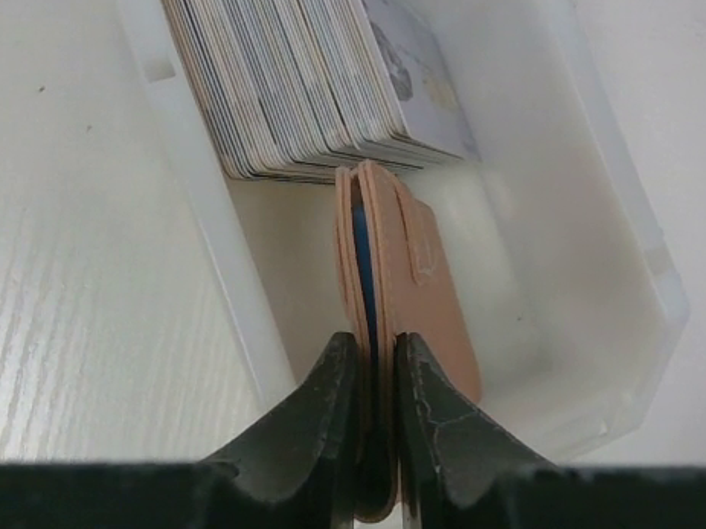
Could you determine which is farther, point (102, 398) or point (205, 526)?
point (102, 398)

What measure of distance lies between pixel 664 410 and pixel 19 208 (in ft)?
0.83

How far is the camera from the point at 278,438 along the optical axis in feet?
0.28

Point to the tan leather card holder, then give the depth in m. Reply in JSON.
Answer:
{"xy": [412, 284], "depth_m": 0.151}

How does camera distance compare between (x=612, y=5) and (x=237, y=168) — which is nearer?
(x=237, y=168)

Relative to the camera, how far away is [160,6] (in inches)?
6.53

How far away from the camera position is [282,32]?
0.18 m

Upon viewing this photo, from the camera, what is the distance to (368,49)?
0.585 feet

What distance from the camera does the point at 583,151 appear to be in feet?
0.61

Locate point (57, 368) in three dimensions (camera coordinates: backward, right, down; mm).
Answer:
(-222, -98, 34)

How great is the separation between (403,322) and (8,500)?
0.366 ft

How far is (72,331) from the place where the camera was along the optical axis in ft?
0.74

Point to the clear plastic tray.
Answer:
[618, 230]

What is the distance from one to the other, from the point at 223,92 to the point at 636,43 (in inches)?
7.75

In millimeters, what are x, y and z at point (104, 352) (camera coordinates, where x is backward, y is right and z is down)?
(-225, -83, 30)

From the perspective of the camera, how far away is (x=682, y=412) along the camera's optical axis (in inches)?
10.27

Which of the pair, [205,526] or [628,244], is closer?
[205,526]

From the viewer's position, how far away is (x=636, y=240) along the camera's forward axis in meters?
0.18

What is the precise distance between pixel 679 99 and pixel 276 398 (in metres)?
0.23
